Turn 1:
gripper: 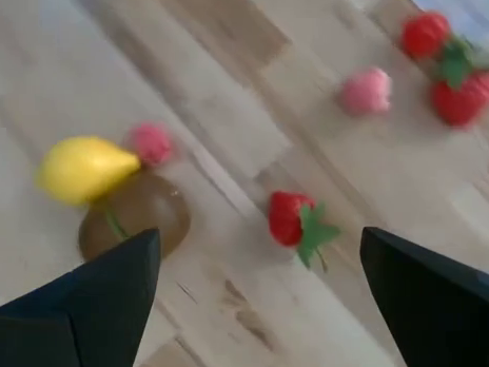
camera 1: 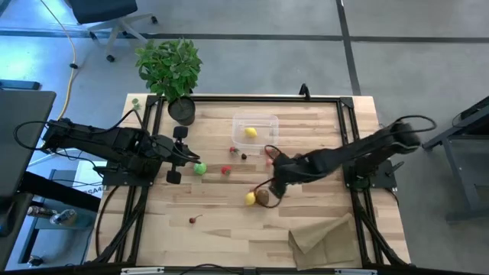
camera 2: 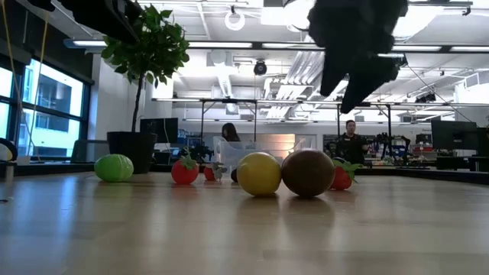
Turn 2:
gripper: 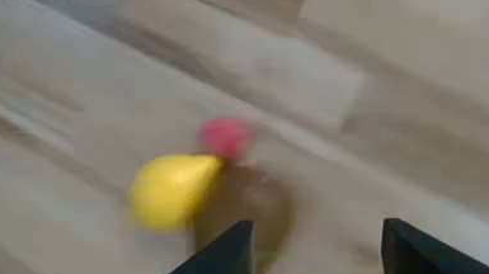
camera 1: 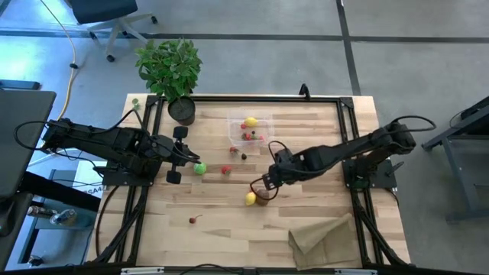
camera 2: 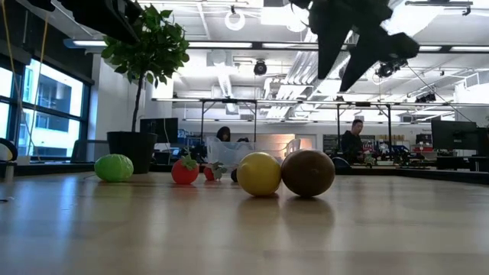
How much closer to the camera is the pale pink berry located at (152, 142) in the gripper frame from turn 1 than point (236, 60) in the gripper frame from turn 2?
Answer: 0.048m
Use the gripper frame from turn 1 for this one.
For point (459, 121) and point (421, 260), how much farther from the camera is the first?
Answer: about 0.124m
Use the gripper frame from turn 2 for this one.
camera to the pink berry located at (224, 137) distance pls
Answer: about 0.238m
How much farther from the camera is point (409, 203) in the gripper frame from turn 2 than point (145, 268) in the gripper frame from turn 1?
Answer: 0.129m
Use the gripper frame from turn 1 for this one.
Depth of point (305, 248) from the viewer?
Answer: about 0.198m
